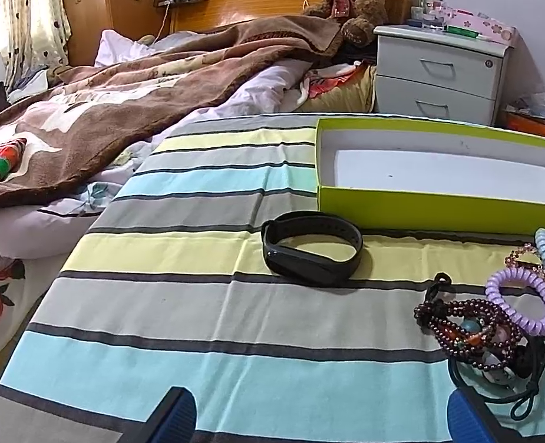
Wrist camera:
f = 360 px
[INFO] the empty lime-green tray @ <466, 208> ↔ the surface at <277, 430> distance: 7.5 inches
[INFO] the grey nightstand observed depth: 38.0 inches
[INFO] striped tablecloth pixel: <266, 358>
